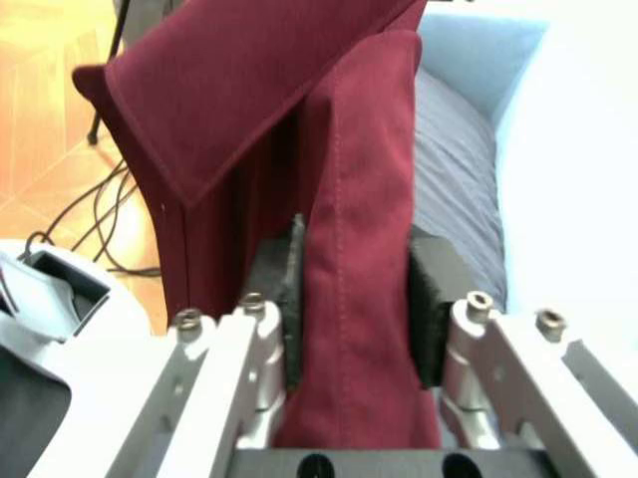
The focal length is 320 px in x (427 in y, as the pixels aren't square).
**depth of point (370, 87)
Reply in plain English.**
The camera is separated from point (370, 87) by 133 millimetres.

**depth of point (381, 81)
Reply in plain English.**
The camera is separated from point (381, 81) by 134 millimetres.

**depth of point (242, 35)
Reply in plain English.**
The camera is separated from point (242, 35) by 131 millimetres.

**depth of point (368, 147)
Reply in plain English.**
The camera is separated from point (368, 147) by 126 millimetres.

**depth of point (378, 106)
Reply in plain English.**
The camera is separated from point (378, 106) by 132 millimetres.

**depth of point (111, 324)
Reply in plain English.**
The camera is separated from point (111, 324) by 700 millimetres.

